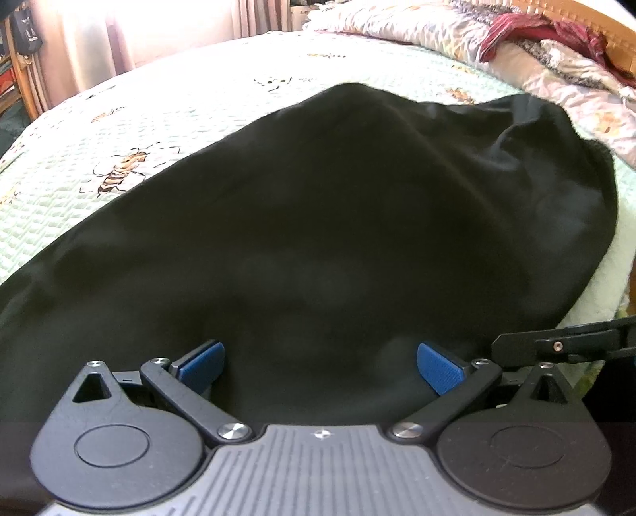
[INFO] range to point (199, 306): 16.6 cm.
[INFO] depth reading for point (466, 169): 23.8 cm.
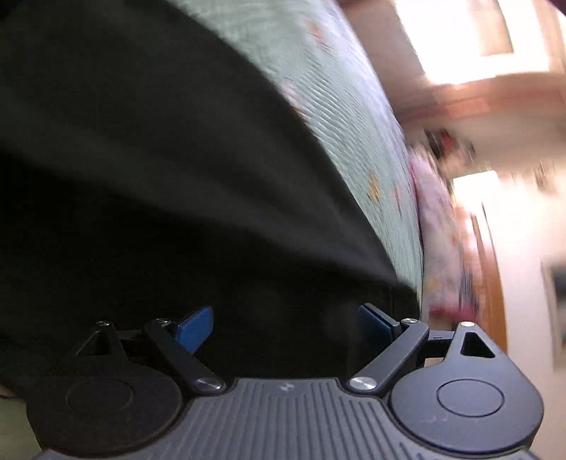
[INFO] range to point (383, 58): 180.0 cm.
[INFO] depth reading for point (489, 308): 128.5 cm.
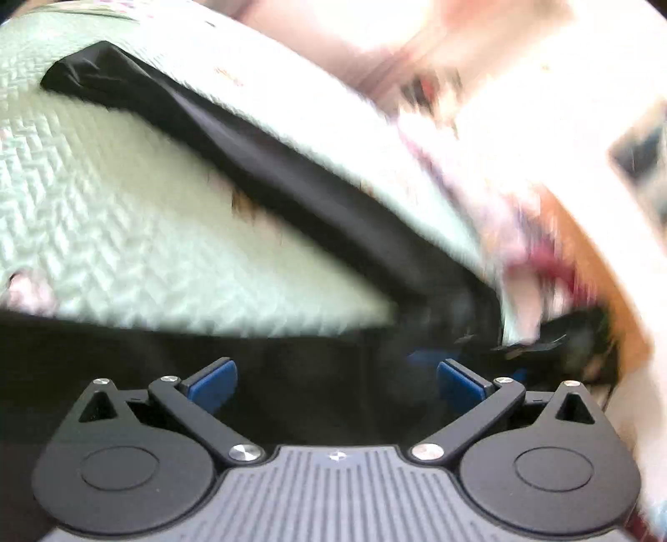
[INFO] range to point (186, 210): 25.7 cm.
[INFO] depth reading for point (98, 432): 5.3 cm.
